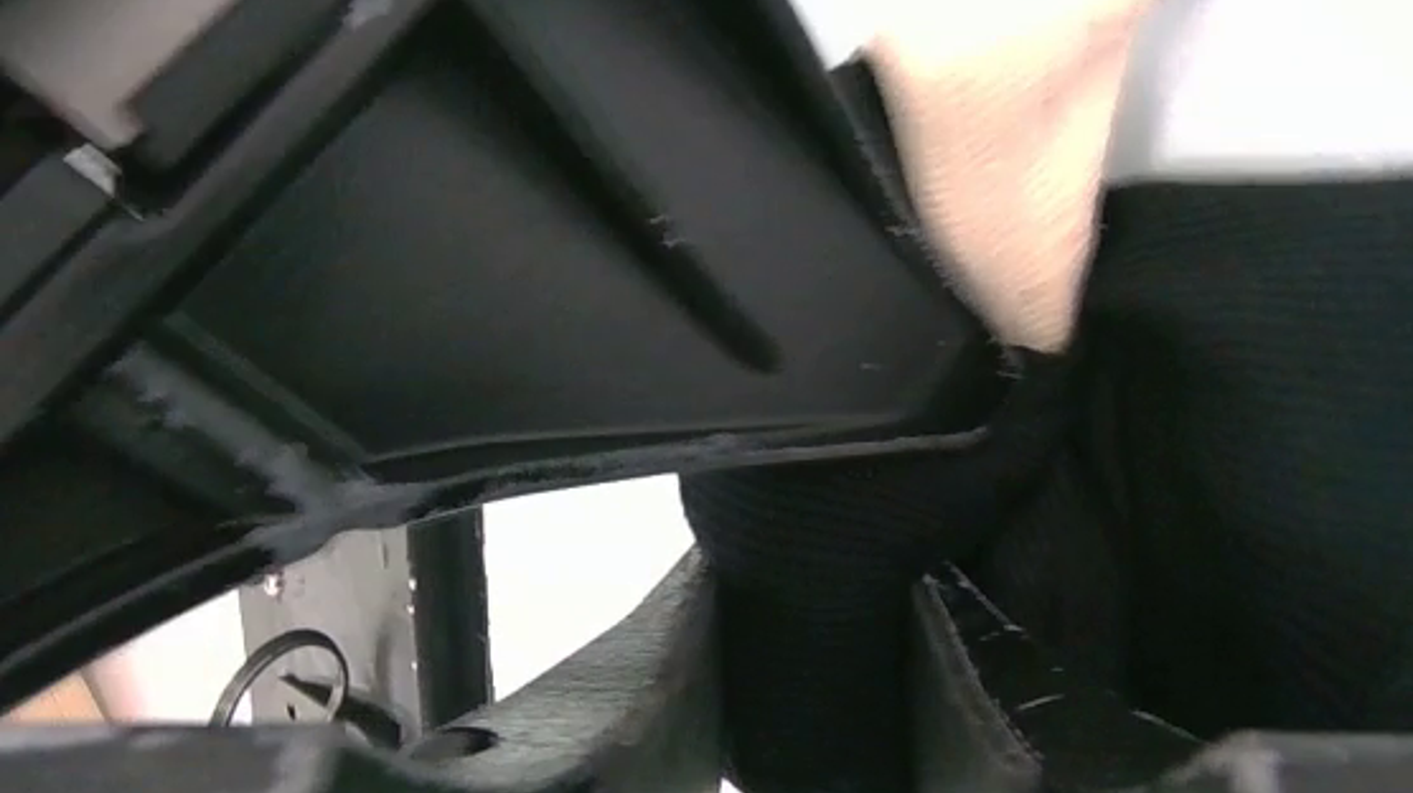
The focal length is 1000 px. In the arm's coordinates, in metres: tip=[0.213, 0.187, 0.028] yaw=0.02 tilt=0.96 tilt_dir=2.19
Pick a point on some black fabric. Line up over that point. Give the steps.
Black fabric: at (1312, 481)
Going straight down, the gripper lands at: (888, 538)
Error right in the picture ≈ 0.066 m
Error up in the picture ≈ 0.020 m
Picture right, in the arm's axes = (cos(yaw), sin(yaw)) = (cos(0.02), sin(0.02)) = (1.000, 0.020)
Picture up, in the arm's axes = (-sin(yaw), cos(yaw)) = (-0.020, 1.000)
Move = error right × picture right + error up × picture up = 0.066 × (1.000, 0.020) + 0.020 × (-0.020, 1.000) = (0.066, 0.021) m
Goal = tip + move = (0.213, 0.187) + (0.066, 0.021) = (0.279, 0.208) m
Distance to move = √(0.066² + 0.021²) = 0.069 m
Lined up to begin with (within 0.02 m)? 0.069 ≥ 0.02, so no
